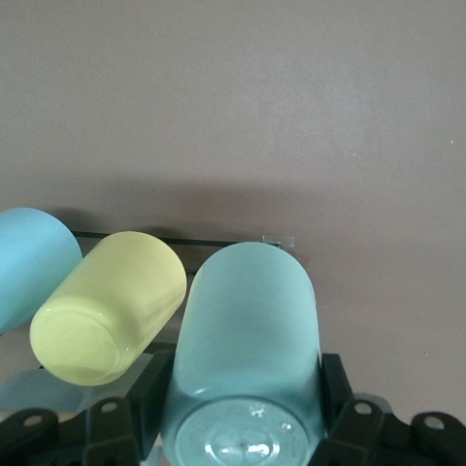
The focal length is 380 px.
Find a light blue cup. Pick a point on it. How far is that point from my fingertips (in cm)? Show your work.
Where the fingertips would meet: at (249, 371), depth: about 16.4 cm
Light blue cup: at (243, 402), depth: about 11.6 cm
Forward = object depth - fingertip depth = 11.6 - 16.4 = -4.8 cm
Right of the fingertips: about 0.1 cm
Down from the fingertips: about -0.8 cm
Total distance = sqrt(forward^2 + right^2 + down^2) = sqrt((-4.8)^2 + 0.1^2 + (-0.8)^2) = 4.9 cm
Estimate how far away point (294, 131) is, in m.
0.333
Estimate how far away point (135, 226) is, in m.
0.348
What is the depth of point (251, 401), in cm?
11.6
